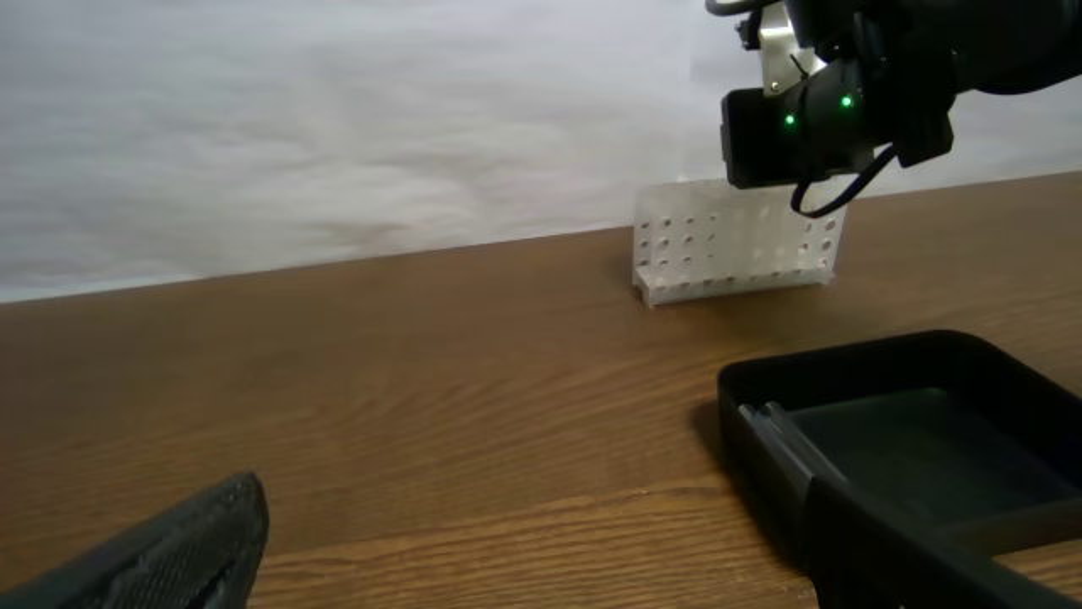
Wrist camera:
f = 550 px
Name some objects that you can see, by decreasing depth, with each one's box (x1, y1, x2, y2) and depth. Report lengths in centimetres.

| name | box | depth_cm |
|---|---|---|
| white perforated metal bracket | [632, 179, 845, 306] | 47.1 |
| black plastic tray | [719, 332, 1082, 558] | 33.7 |

